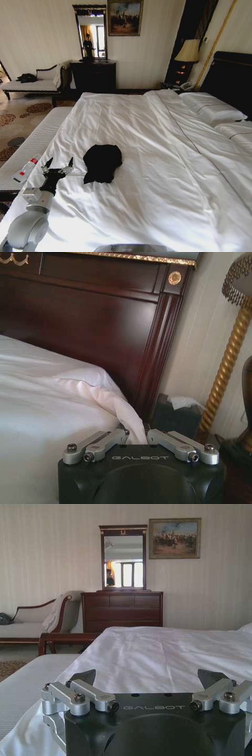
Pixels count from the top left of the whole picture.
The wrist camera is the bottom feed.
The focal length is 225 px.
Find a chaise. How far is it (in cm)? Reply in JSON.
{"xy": [20, 628], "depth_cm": 307.0}
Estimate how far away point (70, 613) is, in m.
3.085
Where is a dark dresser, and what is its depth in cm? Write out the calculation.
Position in the image: (121, 610)
Endpoints: (82, 612), (162, 608)
Size in the image = √((162 - 82)² + (612 - 608)²) = 80 px
Actual size ≈ 111.8 cm
Depth = focal length · actual size / size in the image = 225 · 111.8 / 80 = 314.4 cm
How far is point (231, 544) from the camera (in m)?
3.434
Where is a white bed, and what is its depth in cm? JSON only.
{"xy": [190, 653], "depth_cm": 104.7}
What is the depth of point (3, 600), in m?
3.638
